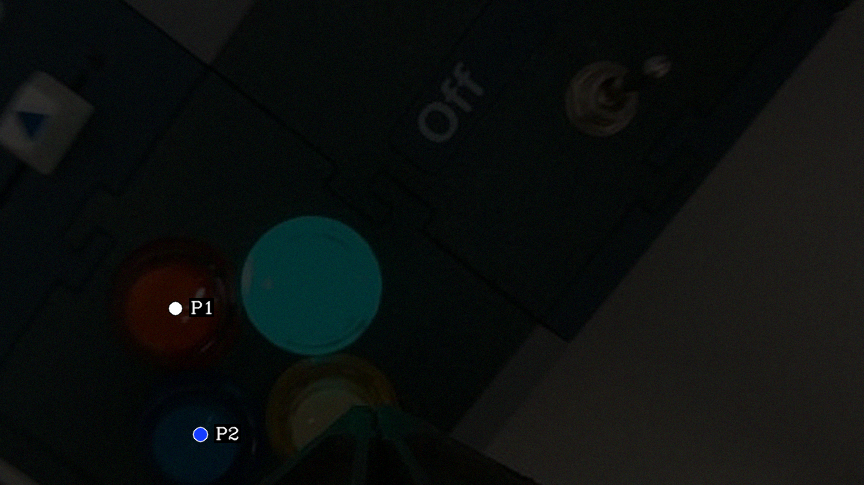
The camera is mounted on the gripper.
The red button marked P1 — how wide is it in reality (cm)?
2.9 cm

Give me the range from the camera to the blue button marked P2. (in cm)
17.7 cm

